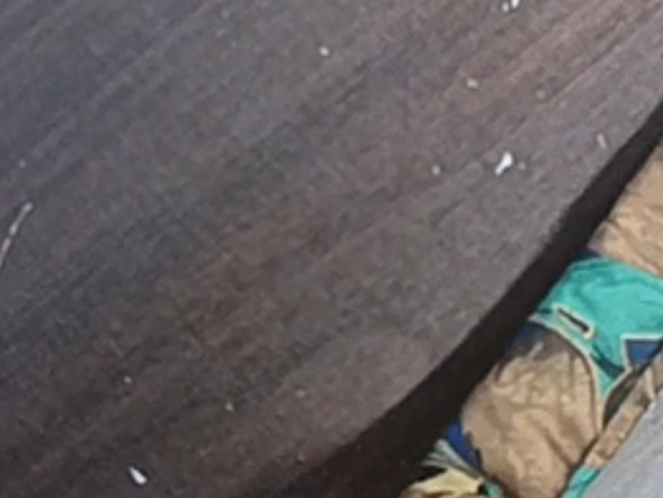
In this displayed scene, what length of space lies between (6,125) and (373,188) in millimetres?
103

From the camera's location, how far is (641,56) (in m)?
0.223

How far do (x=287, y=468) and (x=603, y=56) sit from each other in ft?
0.453

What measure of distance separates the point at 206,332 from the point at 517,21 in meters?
0.118

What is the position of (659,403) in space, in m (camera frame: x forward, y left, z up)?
(0.203, -0.083, -0.038)

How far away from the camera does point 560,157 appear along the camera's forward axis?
0.712 feet

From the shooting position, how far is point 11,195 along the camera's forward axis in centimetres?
21.9

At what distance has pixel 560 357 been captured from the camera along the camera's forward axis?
193 millimetres

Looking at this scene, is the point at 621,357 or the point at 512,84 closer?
the point at 621,357

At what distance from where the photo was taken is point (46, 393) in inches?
8.17

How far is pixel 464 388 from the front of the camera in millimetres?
205

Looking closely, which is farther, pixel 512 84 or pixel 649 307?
pixel 512 84

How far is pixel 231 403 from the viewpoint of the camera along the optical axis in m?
0.206

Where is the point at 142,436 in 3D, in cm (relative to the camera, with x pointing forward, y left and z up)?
(20.5, 4.7, -4.6)

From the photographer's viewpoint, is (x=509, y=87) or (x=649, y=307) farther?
(x=509, y=87)

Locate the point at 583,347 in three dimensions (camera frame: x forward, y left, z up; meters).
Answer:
(0.193, -0.059, -0.023)

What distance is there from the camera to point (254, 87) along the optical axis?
22.3 centimetres

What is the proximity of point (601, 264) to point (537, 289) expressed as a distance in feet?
0.060

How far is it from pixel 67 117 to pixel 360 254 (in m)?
0.088

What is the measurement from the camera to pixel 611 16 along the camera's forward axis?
0.226 meters

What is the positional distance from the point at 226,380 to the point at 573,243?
0.094 meters
